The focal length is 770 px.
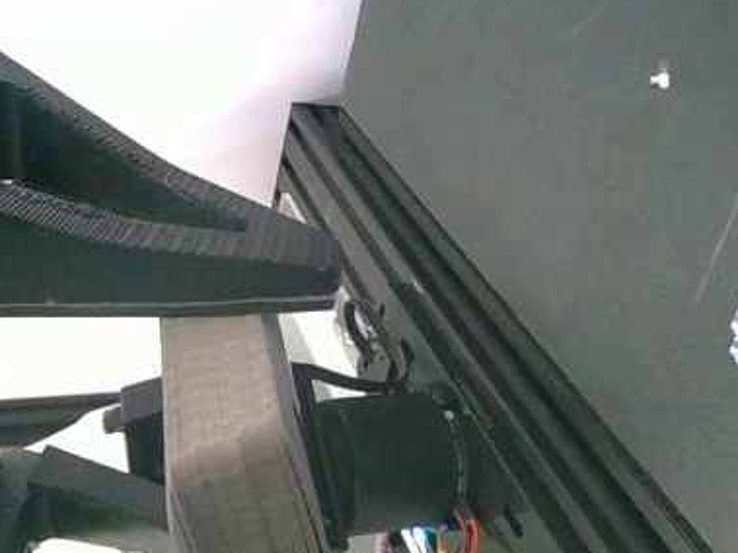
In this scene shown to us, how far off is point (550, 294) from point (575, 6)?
10.9 cm

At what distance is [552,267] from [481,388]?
0.07m

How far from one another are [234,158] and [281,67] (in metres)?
0.08

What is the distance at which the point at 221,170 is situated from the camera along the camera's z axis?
59.6 centimetres

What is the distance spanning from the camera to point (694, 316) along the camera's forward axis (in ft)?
0.81

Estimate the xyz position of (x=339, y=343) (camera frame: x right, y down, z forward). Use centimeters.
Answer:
(-2.0, 4.4, 49.1)

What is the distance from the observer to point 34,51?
0.49 m

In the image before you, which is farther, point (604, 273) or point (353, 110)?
point (353, 110)

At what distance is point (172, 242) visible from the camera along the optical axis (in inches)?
3.96

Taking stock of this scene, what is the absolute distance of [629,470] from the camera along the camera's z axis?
0.909ft

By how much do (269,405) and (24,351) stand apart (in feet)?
1.98

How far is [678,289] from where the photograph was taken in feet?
0.83

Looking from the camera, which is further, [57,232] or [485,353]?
[485,353]

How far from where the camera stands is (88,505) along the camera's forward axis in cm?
15.8

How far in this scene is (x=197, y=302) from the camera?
10.1 centimetres

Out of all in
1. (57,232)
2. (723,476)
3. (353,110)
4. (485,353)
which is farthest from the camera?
(353,110)

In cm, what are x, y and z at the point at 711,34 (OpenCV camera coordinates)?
(10.2, -7.2, 24.4)

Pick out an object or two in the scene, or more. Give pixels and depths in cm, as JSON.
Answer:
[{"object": "deck", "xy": [252, 548], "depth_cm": 8.1}]
